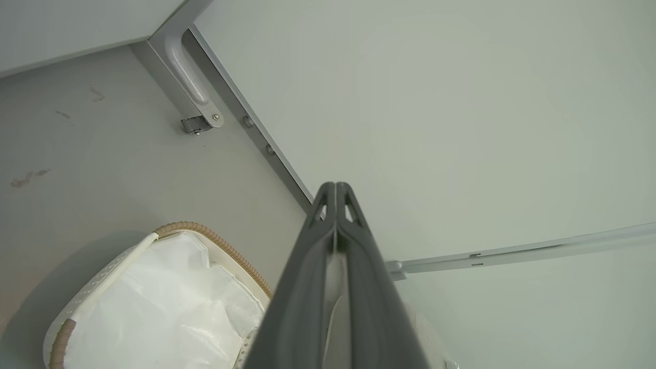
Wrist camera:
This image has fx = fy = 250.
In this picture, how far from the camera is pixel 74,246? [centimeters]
Somewhere near 34.5 cm.
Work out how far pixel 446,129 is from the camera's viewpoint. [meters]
The camera is 0.570 m from pixel 446,129.
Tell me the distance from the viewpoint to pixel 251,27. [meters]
0.529 m or so.
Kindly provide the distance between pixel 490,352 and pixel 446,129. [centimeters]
It comes to 121.2 cm.
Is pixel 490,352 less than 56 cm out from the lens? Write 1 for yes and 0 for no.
0
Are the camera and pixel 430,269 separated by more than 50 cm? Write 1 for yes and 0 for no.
1
